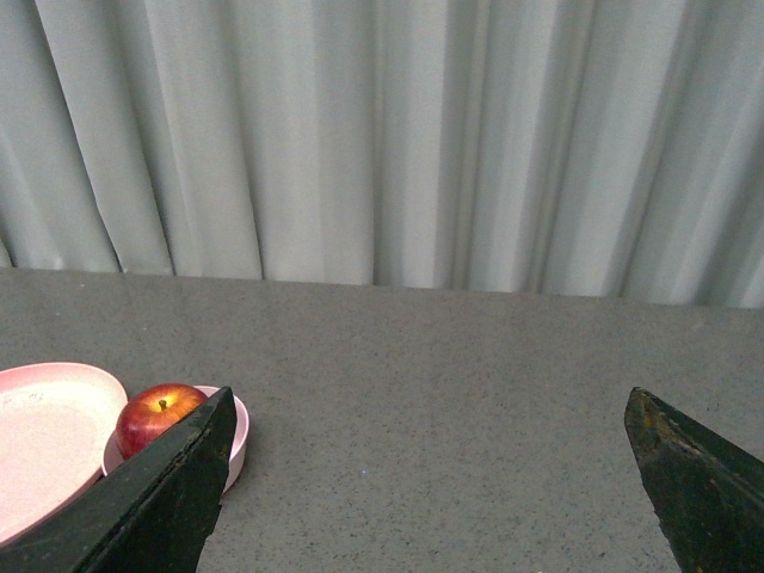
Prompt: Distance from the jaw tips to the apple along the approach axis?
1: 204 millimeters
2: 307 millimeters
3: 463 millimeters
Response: 1

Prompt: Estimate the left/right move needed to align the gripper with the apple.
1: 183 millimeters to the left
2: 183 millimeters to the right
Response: 1

